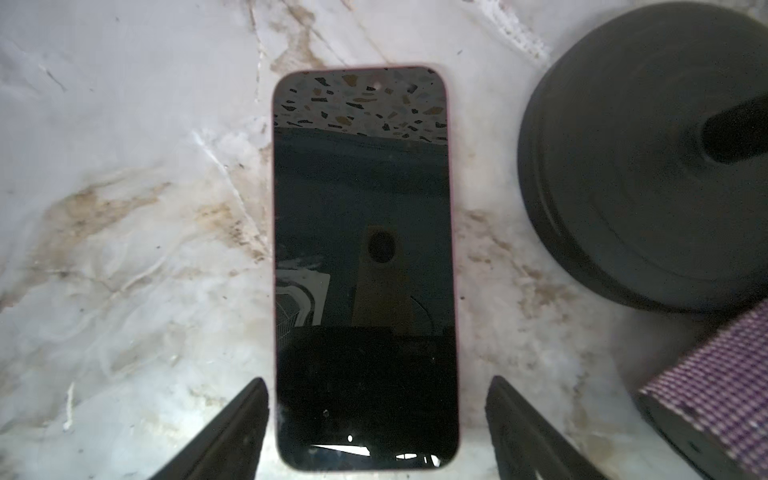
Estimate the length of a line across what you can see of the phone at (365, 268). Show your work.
Physical size ≈ 7.1 cm
Edge pixels: (275, 271), (452, 267)
Apparent size = √((452 - 275)² + (271 - 267)²) = 177 px
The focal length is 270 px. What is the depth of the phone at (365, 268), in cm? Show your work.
Depth = focal length · physical size / apparent size = 270 · 7.1 / 177 = 10.8 cm
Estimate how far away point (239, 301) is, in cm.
11.3
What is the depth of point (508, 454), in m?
0.082
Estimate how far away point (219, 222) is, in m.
0.115
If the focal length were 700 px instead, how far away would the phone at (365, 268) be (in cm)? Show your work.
Depth = focal length · physical size / apparent size = 700 · 7.1 / 177 = 28.1 cm
